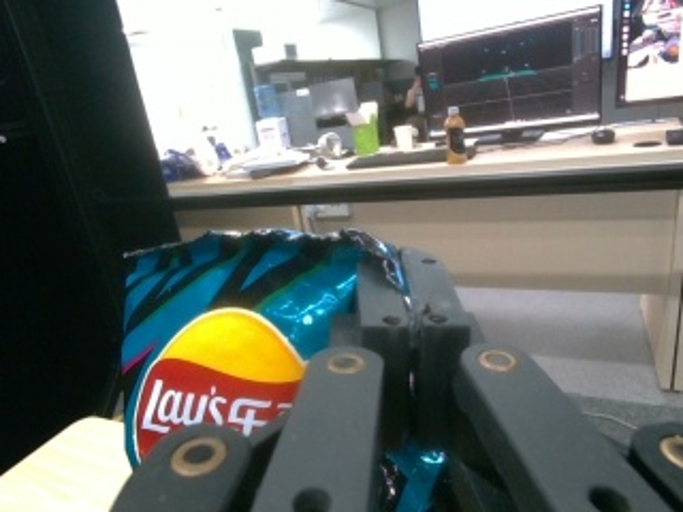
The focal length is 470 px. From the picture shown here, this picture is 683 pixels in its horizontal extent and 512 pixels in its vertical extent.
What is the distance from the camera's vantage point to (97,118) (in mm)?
1284

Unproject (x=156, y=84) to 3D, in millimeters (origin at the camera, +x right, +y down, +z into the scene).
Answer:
(-866, -807, 2200)

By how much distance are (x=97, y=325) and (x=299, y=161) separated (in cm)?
87.2

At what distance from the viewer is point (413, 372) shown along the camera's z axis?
85mm

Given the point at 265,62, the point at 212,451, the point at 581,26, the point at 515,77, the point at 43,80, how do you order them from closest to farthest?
the point at 212,451 → the point at 43,80 → the point at 581,26 → the point at 515,77 → the point at 265,62

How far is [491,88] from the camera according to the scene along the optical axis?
1.582 m

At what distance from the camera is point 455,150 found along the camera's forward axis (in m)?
1.353

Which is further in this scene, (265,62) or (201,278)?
(265,62)

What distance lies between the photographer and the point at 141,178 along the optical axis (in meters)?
1.315

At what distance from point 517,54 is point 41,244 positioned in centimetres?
156.8

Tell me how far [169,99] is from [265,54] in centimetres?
257.7

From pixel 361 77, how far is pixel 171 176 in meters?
2.933

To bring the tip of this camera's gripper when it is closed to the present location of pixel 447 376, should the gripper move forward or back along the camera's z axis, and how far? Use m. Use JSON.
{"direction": "back", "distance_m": 0.030}

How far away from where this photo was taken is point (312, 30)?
14.655 feet

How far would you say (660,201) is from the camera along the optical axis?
47.56 inches

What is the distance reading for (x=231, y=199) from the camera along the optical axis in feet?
3.920

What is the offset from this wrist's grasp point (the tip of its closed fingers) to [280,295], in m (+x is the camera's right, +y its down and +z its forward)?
(-0.028, 0.004, 0.012)

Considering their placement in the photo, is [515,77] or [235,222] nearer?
[515,77]

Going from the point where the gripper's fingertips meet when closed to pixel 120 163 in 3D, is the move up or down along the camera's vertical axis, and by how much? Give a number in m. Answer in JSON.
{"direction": "up", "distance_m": 0.267}

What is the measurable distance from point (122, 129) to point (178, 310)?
131.6cm

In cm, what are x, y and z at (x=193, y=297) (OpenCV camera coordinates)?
(-4.3, 1.2, 13.7)

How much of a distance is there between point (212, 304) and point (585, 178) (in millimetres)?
867

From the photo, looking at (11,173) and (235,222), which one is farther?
(235,222)

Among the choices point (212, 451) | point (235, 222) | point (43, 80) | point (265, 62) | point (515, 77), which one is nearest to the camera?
point (212, 451)

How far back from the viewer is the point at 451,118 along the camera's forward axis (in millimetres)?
1324

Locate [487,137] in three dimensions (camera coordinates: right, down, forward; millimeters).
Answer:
(521, -422, 1641)

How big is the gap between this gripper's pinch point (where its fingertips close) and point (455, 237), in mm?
1409
